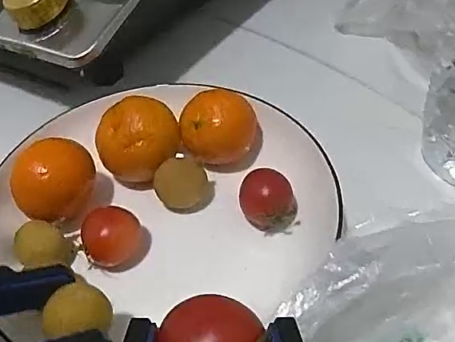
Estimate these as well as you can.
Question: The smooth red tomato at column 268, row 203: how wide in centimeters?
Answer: Around 2.5 cm

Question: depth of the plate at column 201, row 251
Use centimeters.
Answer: Around 23.3 cm

